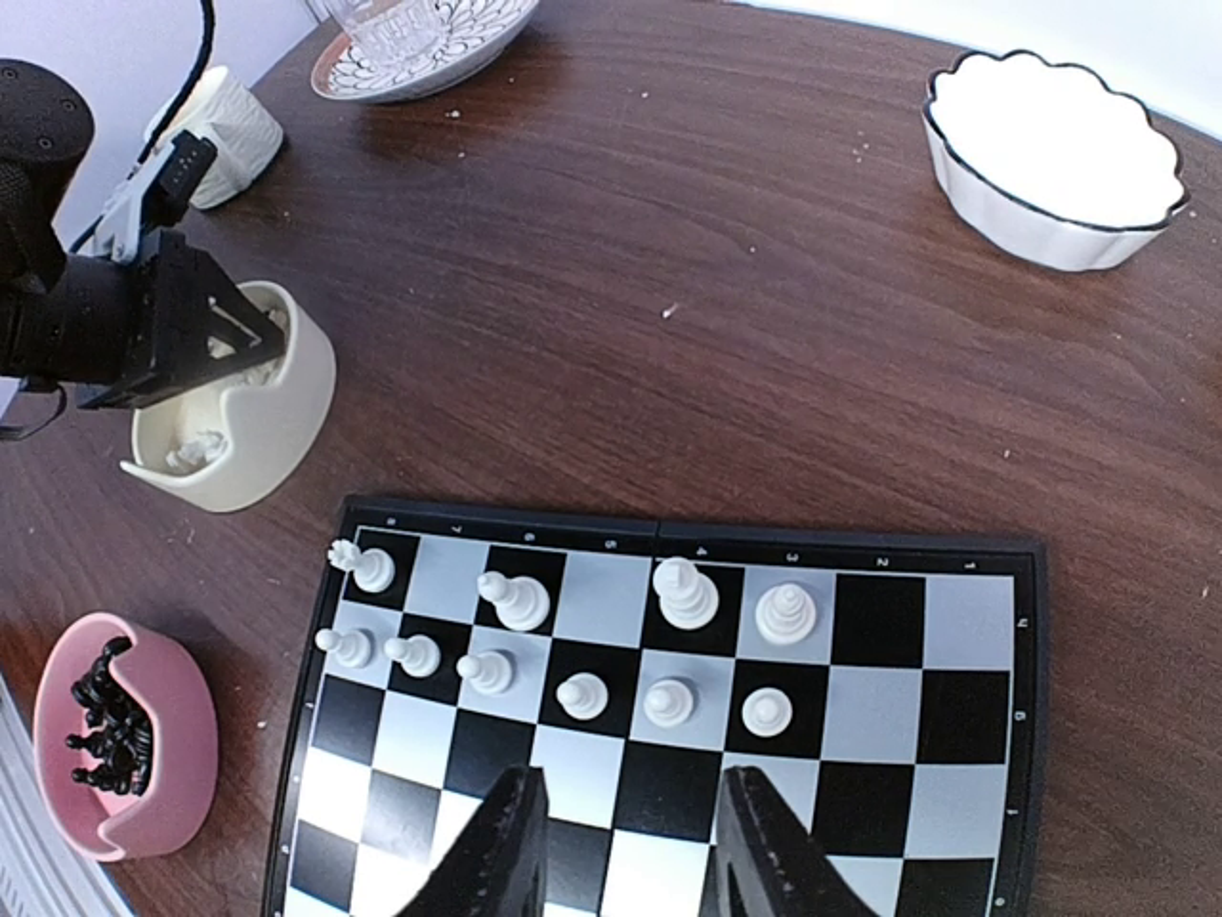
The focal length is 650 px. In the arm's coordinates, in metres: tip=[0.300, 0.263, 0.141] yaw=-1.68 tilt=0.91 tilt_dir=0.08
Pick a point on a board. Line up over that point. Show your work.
Board: pixel (905, 763)
Where the gripper would land: (711, 778)
Offset right in the image ≈ 0.063 m
Offset up in the image ≈ -0.001 m
Image right, in the arm's axes = (cos(yaw), sin(yaw)) = (cos(-1.68), sin(-1.68)) = (-0.109, -0.994)
Image up, in the arm's axes = (-sin(yaw), cos(yaw)) = (0.994, -0.109)
Move = offset right · image right + offset up · image up = 0.063 · (-0.109, -0.994) + (-0.001) · (0.994, -0.109) = (-0.008, -0.063) m
New position = tip + move = (0.300, 0.263) + (-0.008, -0.063) = (0.292, 0.200) m
Length of the move = √((-0.008)² + (-0.063)²) = 0.064 m
Lined up to begin with (within 0.02 m)? 0.064 ≥ 0.02, so no
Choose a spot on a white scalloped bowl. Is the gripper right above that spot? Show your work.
White scalloped bowl: pixel (1054, 163)
Where the gripper would land: (711, 778)
Offset right in the image ≈ 0.211 m
Offset up in the image ≈ 0.266 m
Image right, in the arm's axes = (cos(yaw), sin(yaw)) = (cos(-1.68), sin(-1.68)) = (-0.109, -0.994)
Image up, in the arm's axes = (-sin(yaw), cos(yaw)) = (0.994, -0.109)
Move = offset right · image right + offset up · image up = 0.211 · (-0.109, -0.994) + 0.266 · (0.994, -0.109) = (0.241, -0.239) m
New position = tip + move = (0.300, 0.263) + (0.241, -0.239) = (0.541, 0.024) m
Length of the move = √(0.241² + (-0.239)²) = 0.339 m
Lined up (within 0.02 m)? 0.339 ≥ 0.02, so no
